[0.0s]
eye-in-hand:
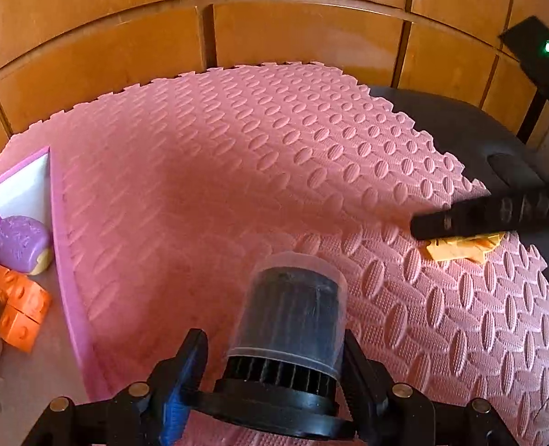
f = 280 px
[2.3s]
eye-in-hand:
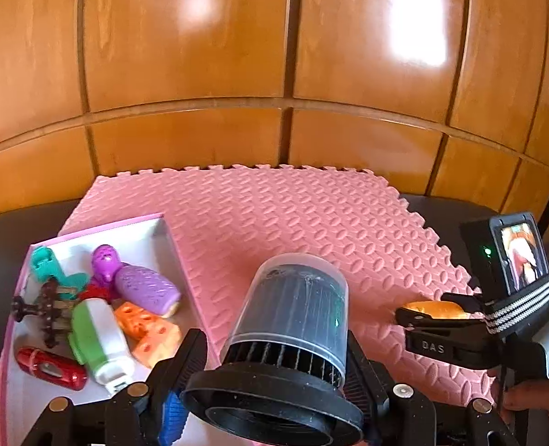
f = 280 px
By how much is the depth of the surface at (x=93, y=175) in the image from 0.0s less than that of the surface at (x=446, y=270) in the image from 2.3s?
11.9 cm.

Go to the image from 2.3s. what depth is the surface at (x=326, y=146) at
55.1 cm.

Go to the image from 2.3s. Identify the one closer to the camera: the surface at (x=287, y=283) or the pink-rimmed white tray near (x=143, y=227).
The surface at (x=287, y=283).

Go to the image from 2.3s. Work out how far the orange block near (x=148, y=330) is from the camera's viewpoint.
19.6 cm.

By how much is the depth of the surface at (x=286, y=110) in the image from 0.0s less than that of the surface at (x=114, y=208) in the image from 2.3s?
8.9 cm.

